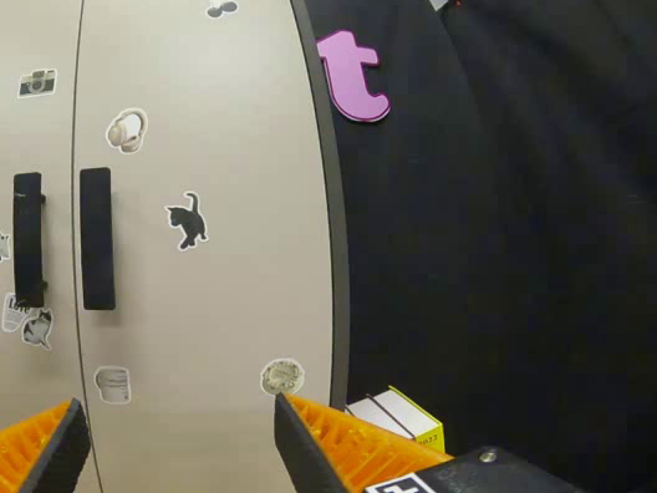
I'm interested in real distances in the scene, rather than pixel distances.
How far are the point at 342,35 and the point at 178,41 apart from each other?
67.5 cm

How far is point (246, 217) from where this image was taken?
376 mm

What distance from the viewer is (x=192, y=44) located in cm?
36.6

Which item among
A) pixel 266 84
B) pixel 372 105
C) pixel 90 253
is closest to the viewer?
pixel 90 253

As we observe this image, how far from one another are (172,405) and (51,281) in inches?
7.47

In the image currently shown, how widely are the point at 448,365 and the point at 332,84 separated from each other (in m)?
0.800

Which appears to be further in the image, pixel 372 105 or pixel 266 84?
pixel 372 105

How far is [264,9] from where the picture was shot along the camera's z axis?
0.392 metres

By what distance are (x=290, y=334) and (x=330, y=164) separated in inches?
7.69

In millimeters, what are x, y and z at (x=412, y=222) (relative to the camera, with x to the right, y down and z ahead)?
(199, -58, 915)

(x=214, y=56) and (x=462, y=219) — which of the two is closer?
(x=214, y=56)

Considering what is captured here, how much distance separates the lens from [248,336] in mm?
374

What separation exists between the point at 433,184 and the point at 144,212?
2.421 feet

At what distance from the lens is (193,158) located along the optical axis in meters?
0.363

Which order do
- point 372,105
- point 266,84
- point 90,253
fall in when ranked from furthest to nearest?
point 372,105
point 266,84
point 90,253

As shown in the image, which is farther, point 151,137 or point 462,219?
point 462,219

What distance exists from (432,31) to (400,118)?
37.0 cm

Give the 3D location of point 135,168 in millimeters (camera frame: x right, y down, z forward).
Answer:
(-185, -87, 346)

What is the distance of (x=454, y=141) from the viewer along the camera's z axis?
3.138 ft

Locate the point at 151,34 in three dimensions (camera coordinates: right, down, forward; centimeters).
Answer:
(-17.8, -27.2, 35.4)

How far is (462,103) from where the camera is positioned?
97.6 cm

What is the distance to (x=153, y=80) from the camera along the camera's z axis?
0.354 m

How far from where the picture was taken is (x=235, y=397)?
369mm
